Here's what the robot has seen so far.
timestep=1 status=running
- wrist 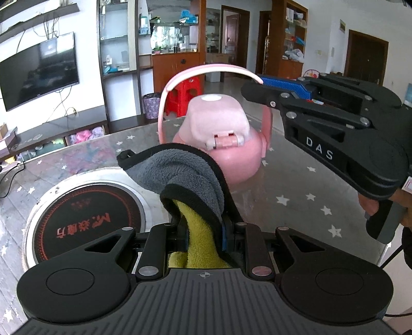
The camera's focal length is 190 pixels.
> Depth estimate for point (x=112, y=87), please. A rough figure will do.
1.9 m
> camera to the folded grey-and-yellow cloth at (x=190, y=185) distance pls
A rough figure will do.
0.1 m
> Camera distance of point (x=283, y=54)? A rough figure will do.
3.1 m
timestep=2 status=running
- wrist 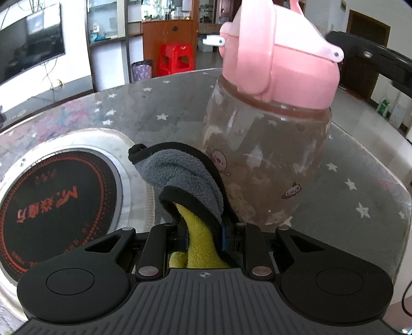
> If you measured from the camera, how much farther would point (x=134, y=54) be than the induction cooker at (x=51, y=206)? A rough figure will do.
1.6 m
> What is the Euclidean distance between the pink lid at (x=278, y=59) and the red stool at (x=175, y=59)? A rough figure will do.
2.1 m
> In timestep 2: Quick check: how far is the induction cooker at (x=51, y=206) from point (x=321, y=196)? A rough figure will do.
0.4 m
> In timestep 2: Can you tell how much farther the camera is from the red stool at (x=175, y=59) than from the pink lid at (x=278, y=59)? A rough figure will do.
1.8 m
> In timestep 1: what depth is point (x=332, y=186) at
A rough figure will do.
0.4 m
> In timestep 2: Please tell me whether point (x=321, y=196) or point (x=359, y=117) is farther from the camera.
point (x=359, y=117)
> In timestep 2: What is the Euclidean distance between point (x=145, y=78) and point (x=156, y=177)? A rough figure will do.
2.1 m
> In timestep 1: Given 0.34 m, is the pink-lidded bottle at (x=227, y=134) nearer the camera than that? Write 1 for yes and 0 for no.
1
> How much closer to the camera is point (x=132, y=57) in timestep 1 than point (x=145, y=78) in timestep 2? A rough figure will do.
0.3 m
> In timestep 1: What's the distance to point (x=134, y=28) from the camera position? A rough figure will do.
1.4 m
